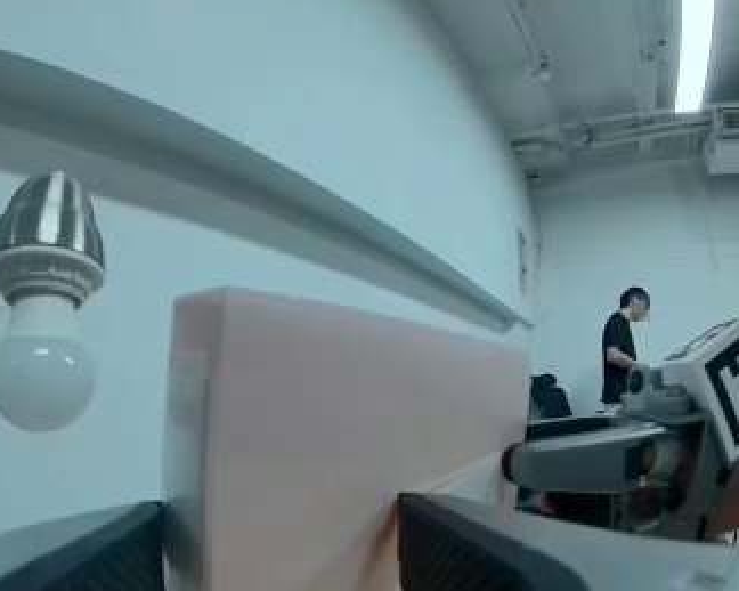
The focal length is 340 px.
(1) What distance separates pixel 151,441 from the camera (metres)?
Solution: Approximately 0.600 m
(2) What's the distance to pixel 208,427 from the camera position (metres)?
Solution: Approximately 0.059 m
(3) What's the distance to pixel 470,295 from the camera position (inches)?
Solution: Approximately 84.9 in
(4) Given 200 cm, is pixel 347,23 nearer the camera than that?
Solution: Yes
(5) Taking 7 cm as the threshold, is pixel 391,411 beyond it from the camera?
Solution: Yes
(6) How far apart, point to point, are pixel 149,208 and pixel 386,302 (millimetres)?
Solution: Approximately 963 mm
